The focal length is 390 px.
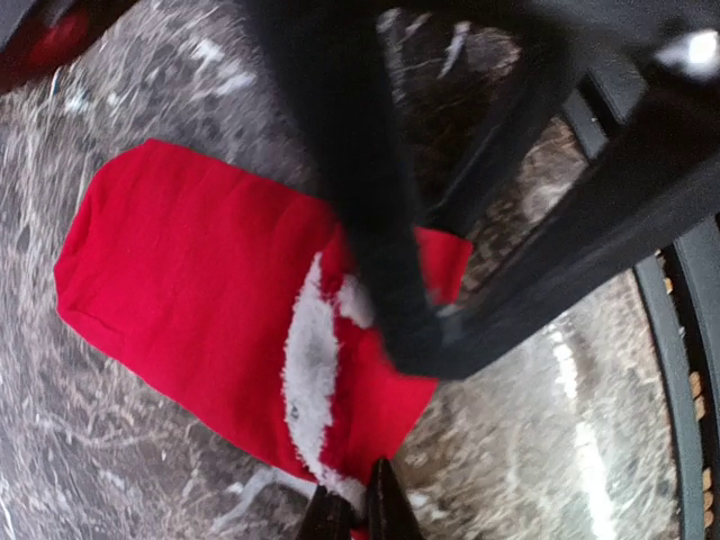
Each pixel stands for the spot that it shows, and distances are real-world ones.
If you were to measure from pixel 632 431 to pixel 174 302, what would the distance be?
148 mm

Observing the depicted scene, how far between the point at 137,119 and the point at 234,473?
145 millimetres

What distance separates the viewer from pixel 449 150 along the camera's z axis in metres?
0.108

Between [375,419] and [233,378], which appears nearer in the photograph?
[375,419]

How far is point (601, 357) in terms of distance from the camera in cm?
9.0

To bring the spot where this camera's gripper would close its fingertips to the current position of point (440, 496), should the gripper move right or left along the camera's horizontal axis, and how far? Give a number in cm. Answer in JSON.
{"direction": "right", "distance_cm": 2.3}

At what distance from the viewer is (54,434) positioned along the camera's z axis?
0.130 m

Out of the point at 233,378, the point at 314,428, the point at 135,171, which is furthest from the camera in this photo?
the point at 135,171

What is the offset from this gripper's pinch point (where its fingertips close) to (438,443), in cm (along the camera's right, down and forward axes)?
(2.2, -0.5, 0.7)

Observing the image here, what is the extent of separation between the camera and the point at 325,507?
66 millimetres

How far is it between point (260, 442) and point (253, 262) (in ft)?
0.176

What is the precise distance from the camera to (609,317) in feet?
0.298

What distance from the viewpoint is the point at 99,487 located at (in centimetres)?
12.1

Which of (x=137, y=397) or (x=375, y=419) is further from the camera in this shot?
(x=137, y=397)

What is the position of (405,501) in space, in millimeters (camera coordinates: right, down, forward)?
(11, 46, 67)

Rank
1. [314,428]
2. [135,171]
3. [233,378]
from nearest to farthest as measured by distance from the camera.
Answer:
[314,428] < [233,378] < [135,171]

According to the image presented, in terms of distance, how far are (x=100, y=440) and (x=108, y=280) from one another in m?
0.065

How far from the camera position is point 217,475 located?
11.0 centimetres

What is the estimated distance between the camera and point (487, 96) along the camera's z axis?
0.108 m

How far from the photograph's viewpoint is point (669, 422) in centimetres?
8.1

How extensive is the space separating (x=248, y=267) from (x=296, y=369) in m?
0.039

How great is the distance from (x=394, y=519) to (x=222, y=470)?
0.072 meters

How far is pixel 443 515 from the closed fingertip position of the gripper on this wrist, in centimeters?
3.0

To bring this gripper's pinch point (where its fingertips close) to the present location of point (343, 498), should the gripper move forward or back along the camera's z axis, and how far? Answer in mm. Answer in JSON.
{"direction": "back", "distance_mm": 21}

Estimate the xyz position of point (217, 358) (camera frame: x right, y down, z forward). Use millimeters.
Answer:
(-40, 26, 111)

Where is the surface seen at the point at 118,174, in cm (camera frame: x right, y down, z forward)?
(-9.4, -3.9, 13.4)
